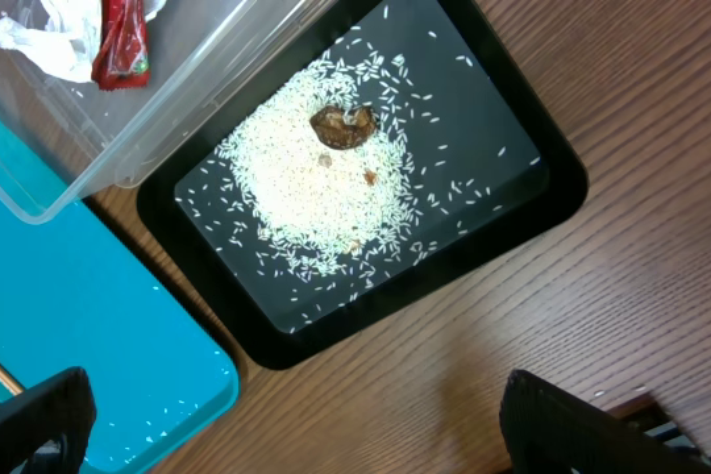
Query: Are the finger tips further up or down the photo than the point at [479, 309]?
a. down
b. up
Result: a.
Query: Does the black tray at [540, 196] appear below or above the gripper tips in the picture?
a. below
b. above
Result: b.
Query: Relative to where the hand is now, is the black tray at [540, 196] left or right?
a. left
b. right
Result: b.
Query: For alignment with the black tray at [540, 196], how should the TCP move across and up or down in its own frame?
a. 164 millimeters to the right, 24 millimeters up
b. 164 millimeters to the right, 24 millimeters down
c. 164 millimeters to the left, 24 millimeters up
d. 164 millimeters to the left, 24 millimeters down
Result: b.
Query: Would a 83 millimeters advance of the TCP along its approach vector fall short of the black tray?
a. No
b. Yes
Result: b.
